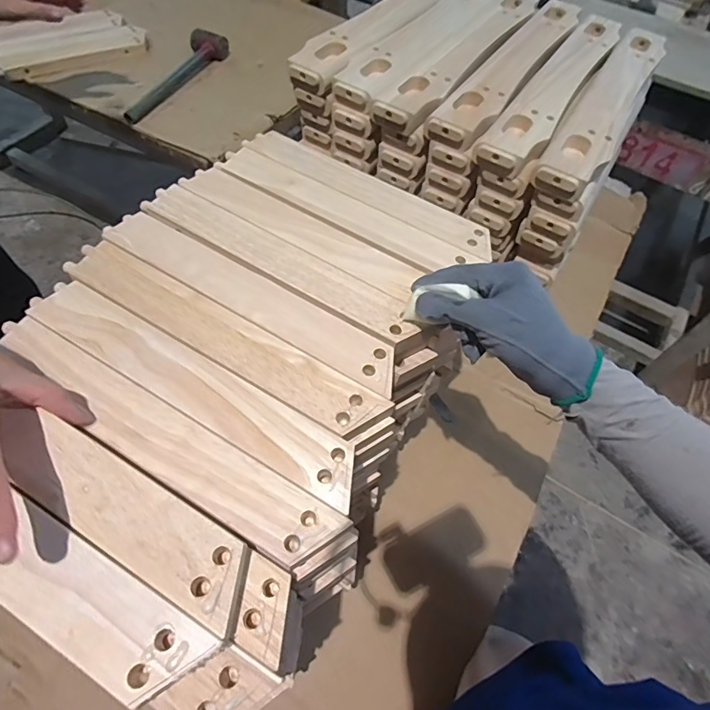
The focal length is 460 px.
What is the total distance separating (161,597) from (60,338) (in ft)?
0.71

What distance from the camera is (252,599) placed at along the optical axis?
26.9 centimetres

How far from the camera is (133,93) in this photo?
0.96 metres

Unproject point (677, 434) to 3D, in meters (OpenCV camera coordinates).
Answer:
(0.215, 0.053, 0.306)

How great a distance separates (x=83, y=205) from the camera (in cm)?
200.9

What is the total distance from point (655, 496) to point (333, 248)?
0.32 meters

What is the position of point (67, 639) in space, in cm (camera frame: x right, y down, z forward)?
(-14.7, 14.5, 23.5)

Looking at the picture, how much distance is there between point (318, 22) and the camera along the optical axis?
121.1cm

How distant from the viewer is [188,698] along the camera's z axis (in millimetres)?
242

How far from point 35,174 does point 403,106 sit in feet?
7.51

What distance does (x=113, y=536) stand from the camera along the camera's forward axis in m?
0.26

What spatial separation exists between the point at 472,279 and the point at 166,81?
0.91 m

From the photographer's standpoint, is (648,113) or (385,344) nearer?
(385,344)

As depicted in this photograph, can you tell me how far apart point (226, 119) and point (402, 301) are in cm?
73.7

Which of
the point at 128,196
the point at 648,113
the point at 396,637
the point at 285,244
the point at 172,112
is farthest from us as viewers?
the point at 128,196

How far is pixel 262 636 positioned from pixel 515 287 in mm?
274

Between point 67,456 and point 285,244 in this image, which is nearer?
point 67,456

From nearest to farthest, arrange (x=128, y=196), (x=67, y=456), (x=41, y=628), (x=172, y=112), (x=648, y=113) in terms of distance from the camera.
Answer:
(x=41, y=628), (x=67, y=456), (x=172, y=112), (x=648, y=113), (x=128, y=196)

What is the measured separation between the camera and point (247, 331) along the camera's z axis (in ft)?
1.21

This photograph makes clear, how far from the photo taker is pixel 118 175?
6.961ft

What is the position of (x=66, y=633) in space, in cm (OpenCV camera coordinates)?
(-14.8, 14.3, 23.6)

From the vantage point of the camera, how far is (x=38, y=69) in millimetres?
950

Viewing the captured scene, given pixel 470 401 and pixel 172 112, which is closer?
pixel 470 401
